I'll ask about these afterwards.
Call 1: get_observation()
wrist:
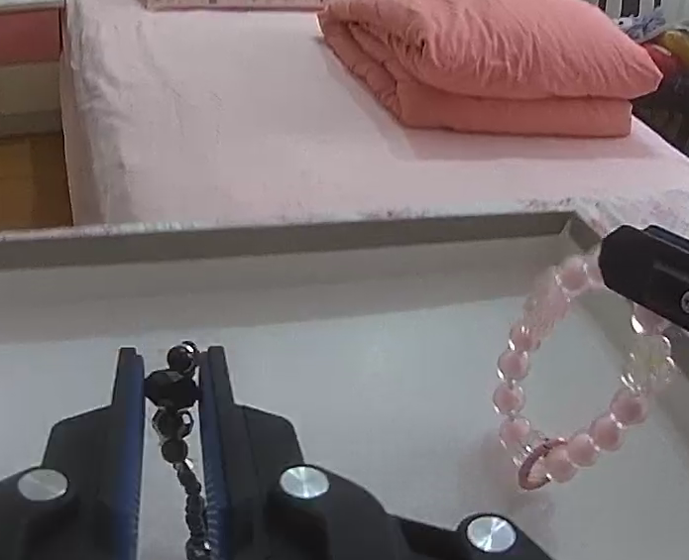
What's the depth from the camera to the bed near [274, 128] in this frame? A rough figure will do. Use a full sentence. Looking through the camera, the bed near [274, 128] is about 107 cm away.
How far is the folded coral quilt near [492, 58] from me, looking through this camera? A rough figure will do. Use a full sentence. The folded coral quilt near [492, 58] appears at a camera distance of 110 cm.
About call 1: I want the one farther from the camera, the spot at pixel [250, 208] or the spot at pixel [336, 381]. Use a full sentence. Of the spot at pixel [250, 208] and the spot at pixel [336, 381], the one farther from the camera is the spot at pixel [250, 208].
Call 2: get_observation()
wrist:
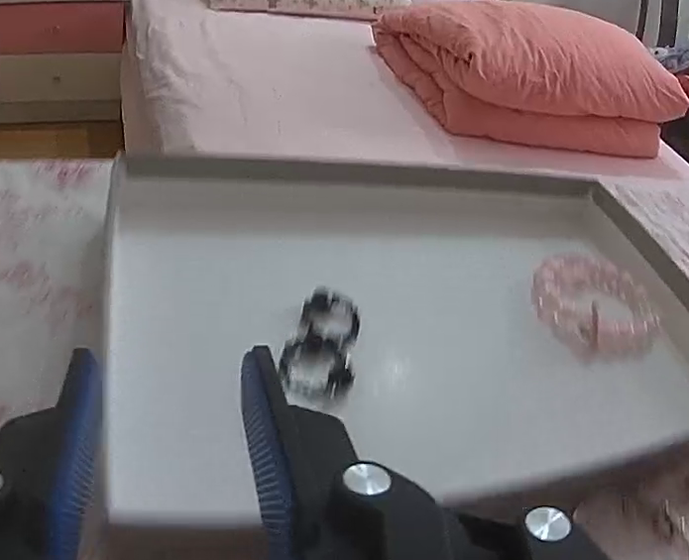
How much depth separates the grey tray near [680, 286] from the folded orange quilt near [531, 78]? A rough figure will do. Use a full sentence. Seen from the camera, the folded orange quilt near [531, 78] lies further off than the grey tray near [680, 286] by about 84 cm.
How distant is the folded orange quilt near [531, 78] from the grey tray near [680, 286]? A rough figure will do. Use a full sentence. Taking depth into account, the grey tray near [680, 286] and the folded orange quilt near [531, 78] are 96 cm apart.
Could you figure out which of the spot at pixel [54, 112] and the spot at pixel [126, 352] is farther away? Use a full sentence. Of the spot at pixel [54, 112] and the spot at pixel [126, 352], the one with the larger depth is the spot at pixel [54, 112].
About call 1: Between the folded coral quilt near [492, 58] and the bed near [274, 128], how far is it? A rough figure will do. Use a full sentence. The direct distance between the bed near [274, 128] and the folded coral quilt near [492, 58] works out to 45 cm.
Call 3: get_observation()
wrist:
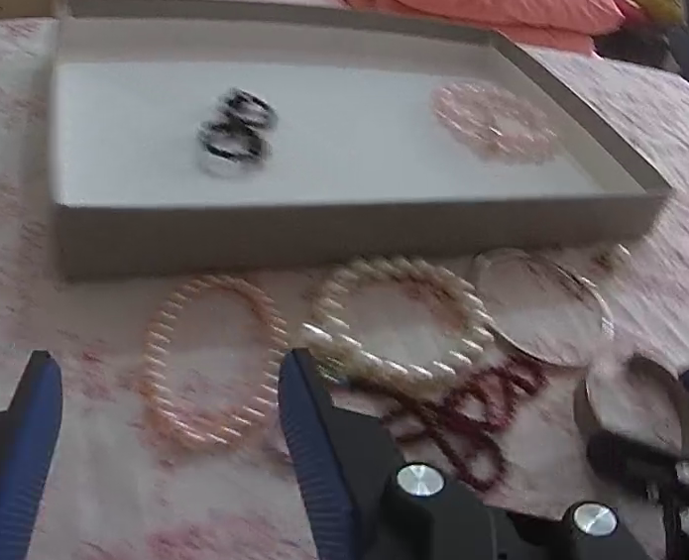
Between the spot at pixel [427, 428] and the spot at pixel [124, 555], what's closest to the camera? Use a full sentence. Of the spot at pixel [427, 428] and the spot at pixel [124, 555], nearest the camera position is the spot at pixel [124, 555].
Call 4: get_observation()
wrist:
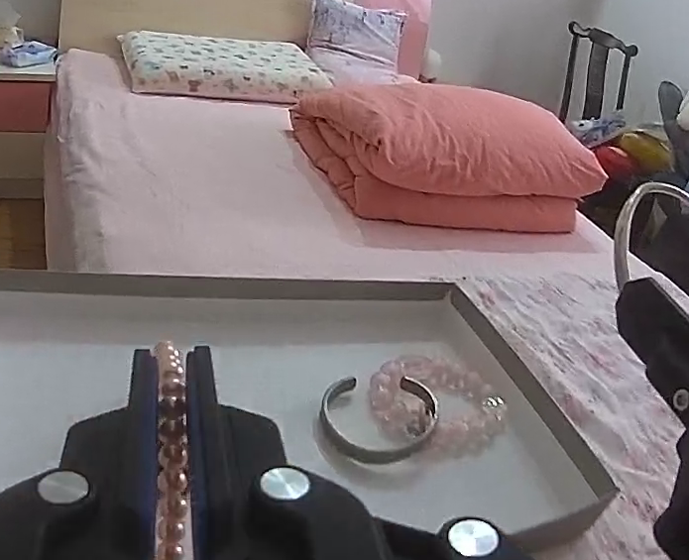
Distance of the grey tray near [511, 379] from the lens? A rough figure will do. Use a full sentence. The grey tray near [511, 379] sits 38 cm from the camera.
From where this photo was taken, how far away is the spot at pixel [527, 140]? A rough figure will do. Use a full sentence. The estimated depth of the spot at pixel [527, 140] from the camera is 139 cm.
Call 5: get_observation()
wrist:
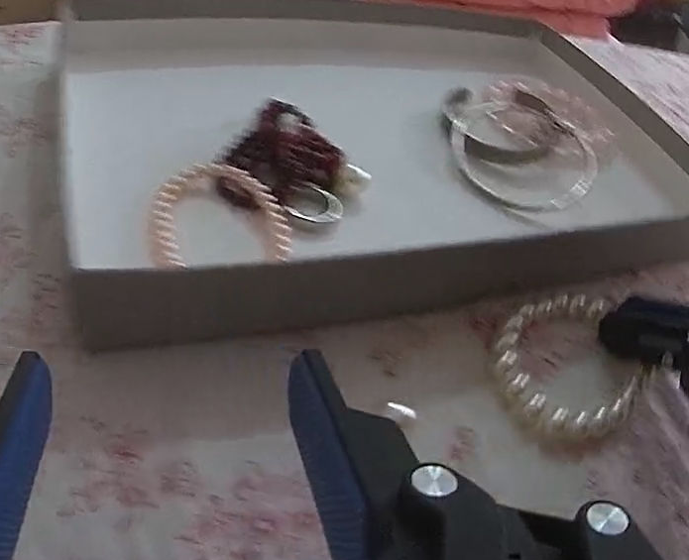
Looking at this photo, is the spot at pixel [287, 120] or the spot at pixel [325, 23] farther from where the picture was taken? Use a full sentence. Measured from the camera, the farther of the spot at pixel [287, 120] and the spot at pixel [325, 23] is the spot at pixel [325, 23].
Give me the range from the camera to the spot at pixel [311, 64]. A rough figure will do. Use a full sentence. From the viewpoint of this photo, the spot at pixel [311, 64] is 33 cm away.
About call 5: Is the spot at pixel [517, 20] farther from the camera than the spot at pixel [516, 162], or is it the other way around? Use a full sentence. Comparing how far the spot at pixel [517, 20] and the spot at pixel [516, 162] are from the camera, the farther is the spot at pixel [517, 20].
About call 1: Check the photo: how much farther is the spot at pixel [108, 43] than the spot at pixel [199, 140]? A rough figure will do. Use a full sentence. Relative to the camera, the spot at pixel [108, 43] is deeper than the spot at pixel [199, 140] by 26 cm.
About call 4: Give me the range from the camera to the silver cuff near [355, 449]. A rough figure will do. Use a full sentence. Relative to the camera, the silver cuff near [355, 449] sits at a depth of 31 cm.
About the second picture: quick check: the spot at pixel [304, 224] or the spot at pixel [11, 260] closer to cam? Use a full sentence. The spot at pixel [304, 224] and the spot at pixel [11, 260] differ in depth, and the closer of them is the spot at pixel [11, 260].
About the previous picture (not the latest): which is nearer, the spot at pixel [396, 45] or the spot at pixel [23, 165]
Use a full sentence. Weighing the spot at pixel [396, 45] against the spot at pixel [23, 165] for camera distance, the nearer is the spot at pixel [23, 165].
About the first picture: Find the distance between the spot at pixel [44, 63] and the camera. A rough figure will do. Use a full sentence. From where the picture was taken, the spot at pixel [44, 63] is about 154 cm away.
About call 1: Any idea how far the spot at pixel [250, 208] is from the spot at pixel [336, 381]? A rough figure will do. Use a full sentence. distance from the spot at pixel [250, 208] to the spot at pixel [336, 381] is roughly 66 cm
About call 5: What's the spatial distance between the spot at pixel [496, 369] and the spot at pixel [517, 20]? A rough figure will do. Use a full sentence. The Euclidean distance from the spot at pixel [496, 369] to the spot at pixel [517, 20] measures 29 cm.
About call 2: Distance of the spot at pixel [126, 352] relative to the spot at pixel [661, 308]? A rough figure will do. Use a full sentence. Between the spot at pixel [661, 308] and the spot at pixel [126, 352], the distance is 31 cm.
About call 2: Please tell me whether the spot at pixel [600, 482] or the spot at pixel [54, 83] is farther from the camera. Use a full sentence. Depth comparison of the spot at pixel [600, 482] and the spot at pixel [54, 83]: the farther is the spot at pixel [54, 83].
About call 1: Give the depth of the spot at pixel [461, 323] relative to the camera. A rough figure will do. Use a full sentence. The spot at pixel [461, 323] lies at roughly 28 cm from the camera.
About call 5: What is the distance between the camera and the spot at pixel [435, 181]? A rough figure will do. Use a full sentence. Relative to the camera, the spot at pixel [435, 181] sits at a depth of 27 cm.
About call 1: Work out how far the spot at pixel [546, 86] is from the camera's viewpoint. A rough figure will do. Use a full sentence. The camera's distance to the spot at pixel [546, 86] comes out to 116 cm.
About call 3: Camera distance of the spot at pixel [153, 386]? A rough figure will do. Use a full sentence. The z-distance from the camera to the spot at pixel [153, 386] is 18 cm.
